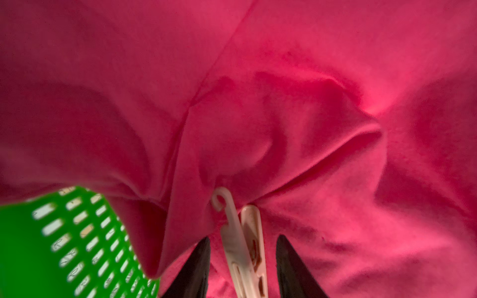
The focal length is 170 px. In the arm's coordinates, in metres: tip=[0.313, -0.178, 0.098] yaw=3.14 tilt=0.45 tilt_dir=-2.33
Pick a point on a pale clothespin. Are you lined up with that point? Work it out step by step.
Pale clothespin: at (244, 258)
Spot straight below the gripper: (241, 242)
Gap right in the picture ~ 0.000 m
Gap up in the picture ~ -0.002 m
Picture right, in the arm's axes = (cos(yaw), sin(yaw)) = (cos(3.14), sin(3.14)) = (-1.000, 0.002)
Picture up, in the arm's axes = (-sin(yaw), cos(yaw)) = (-0.002, -1.000)
Move = gap right * picture right + gap up * picture up = 0.000 * (-1.000, 0.002) + (-0.002) * (-0.002, -1.000) = (0.000, 0.002) m
Target = tip + move = (0.313, -0.178) + (0.000, 0.002) = (0.313, -0.176) m
Length of the move = sqrt(0.000**2 + 0.002**2) = 0.002 m
Lined up (within 0.02 m)? 0.002 < 0.02, so yes
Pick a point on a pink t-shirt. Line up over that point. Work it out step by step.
Pink t-shirt: at (284, 102)
Spot straight below the gripper: (241, 242)
Gap right in the picture ~ 0.020 m
Gap up in the picture ~ 0.072 m
Picture right, in the arm's axes = (cos(yaw), sin(yaw)) = (cos(3.14), sin(3.14)) = (-1.000, 0.002)
Picture up, in the arm's axes = (-sin(yaw), cos(yaw)) = (-0.002, -1.000)
Move = gap right * picture right + gap up * picture up = 0.020 * (-1.000, 0.002) + 0.072 * (-0.002, -1.000) = (-0.020, -0.072) m
Target = tip + move = (0.313, -0.178) + (-0.020, -0.072) = (0.293, -0.250) m
Length of the move = sqrt((-0.020)**2 + (-0.072)**2) = 0.075 m
Lined up already (within 0.02 m)? 0.075 >= 0.02, so no
